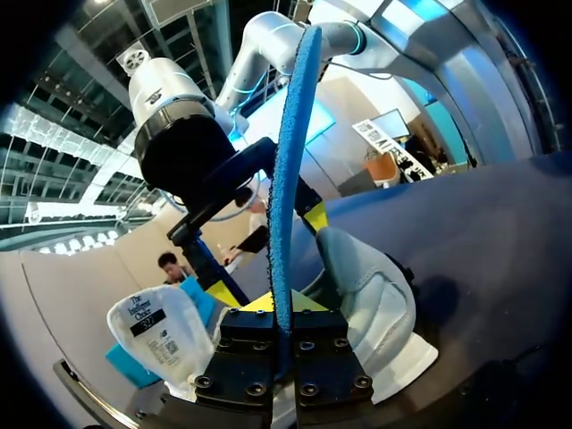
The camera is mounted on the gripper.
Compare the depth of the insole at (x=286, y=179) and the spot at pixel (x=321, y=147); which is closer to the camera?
The insole at (x=286, y=179).

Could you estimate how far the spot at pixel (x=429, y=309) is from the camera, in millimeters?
117 millimeters.

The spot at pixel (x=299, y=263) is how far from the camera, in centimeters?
45.2 centimeters.

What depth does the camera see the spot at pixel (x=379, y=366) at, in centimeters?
7.3 centimeters.

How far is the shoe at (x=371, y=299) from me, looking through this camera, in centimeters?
8.0 centimeters.

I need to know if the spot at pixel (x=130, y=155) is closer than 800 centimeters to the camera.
Yep.

